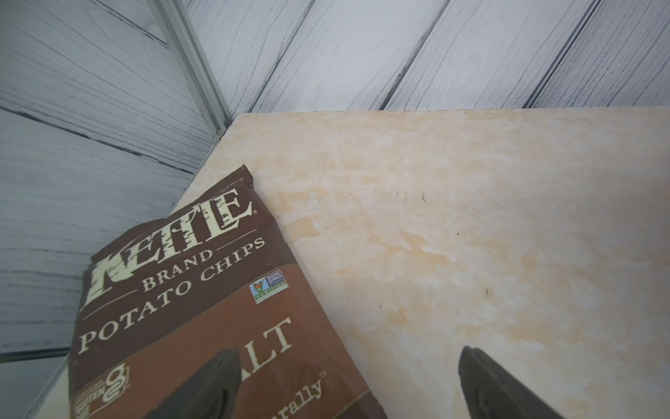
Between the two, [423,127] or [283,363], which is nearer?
[283,363]

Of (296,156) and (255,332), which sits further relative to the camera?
(296,156)

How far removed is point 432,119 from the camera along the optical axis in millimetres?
341

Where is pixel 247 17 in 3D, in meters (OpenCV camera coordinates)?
(-0.116, -0.232, 0.286)

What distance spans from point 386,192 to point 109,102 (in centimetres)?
31.0

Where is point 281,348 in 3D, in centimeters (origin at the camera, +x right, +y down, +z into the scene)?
(-3.8, 7.6, 14.7)

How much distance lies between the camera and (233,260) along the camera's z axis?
0.620 ft

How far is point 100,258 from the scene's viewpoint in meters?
0.22

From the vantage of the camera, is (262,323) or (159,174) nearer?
(262,323)

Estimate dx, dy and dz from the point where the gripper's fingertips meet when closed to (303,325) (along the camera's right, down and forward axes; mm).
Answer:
(-25, 14, 59)

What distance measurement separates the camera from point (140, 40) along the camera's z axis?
271mm

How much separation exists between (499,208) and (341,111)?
242 millimetres

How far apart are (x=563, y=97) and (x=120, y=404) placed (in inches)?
21.82

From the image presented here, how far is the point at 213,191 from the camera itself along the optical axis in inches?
9.71

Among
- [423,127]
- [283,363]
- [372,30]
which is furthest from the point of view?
[423,127]

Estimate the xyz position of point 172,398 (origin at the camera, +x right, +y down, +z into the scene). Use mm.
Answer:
(-48, 47, 65)

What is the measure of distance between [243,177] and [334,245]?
12.4 cm

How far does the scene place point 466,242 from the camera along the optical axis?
0.690ft

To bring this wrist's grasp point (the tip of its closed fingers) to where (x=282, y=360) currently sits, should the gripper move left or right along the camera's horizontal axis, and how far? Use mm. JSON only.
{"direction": "left", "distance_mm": 37}

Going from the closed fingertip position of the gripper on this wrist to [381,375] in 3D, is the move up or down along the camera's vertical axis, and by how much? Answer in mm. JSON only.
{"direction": "down", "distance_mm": 44}

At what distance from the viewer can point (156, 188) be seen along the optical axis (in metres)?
0.30

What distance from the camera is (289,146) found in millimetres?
318

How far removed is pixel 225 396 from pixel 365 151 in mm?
270

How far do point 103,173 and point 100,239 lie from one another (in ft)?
0.21

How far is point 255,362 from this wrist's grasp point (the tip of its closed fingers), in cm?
7.8

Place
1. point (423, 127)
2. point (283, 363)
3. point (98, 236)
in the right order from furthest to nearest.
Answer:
1. point (423, 127)
2. point (98, 236)
3. point (283, 363)

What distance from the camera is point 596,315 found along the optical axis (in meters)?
0.17
